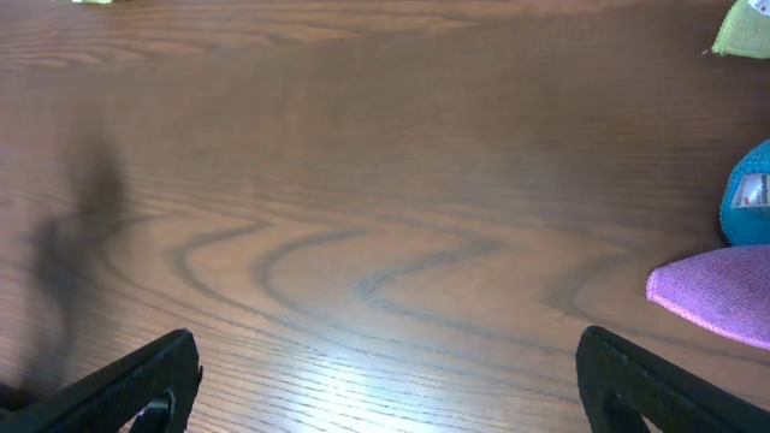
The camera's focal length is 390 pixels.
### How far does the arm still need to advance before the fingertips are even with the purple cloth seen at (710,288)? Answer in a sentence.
The fingertips would draw level with the purple cloth seen at (710,288) after a forward move of 111 mm.

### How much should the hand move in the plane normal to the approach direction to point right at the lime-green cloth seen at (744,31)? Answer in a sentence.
Move the gripper 223 mm to the right and 75 mm up.

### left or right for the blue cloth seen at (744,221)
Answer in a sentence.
To grasp the blue cloth seen at (744,221), the jaws have to slide right.

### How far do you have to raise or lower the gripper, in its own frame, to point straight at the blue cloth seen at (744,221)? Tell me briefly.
Shift 27 mm down.

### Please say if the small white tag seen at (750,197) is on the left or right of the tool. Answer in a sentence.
Compared with the jaws, the small white tag seen at (750,197) is off to the right.

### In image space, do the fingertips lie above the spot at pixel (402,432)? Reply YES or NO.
YES.

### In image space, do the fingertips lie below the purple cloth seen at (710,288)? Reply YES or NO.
YES.

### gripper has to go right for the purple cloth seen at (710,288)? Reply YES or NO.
YES

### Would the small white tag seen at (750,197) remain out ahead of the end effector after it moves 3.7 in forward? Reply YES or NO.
YES

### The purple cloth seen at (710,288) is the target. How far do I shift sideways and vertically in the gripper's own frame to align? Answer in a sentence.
Move the gripper 186 mm to the right and 57 mm down.

